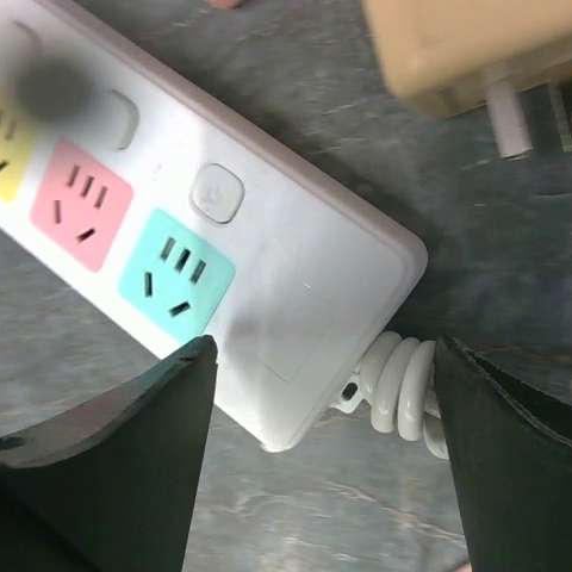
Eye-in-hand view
Query: Asked which side of the tan cube adapter the white power strip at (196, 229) is on, which answer would be the truth, left or right?
Result: Left.
Query: Between saying the tan cube adapter is on the photo's right and saying it is on the photo's left, which is accurate, the first or the second?
Result: The first.
Query: In standard image coordinates, where y grows downward, which of the tan cube adapter or the white power strip has the smaller y value?
Result: The tan cube adapter.
Query: Which of the tan cube adapter or the white power strip sits with a smaller gap to the image's lower border?
Result: The white power strip.
Query: If this were one lens of a stereo pair, which would show the larger disparity between left and right images: the tan cube adapter or the white power strip?
Result: The tan cube adapter.
Query: If the two were slid sideways, each keeping its distance from the camera, until they overlapped in the picture, which of the white power strip or the tan cube adapter would be partly hidden?
Result: The white power strip.
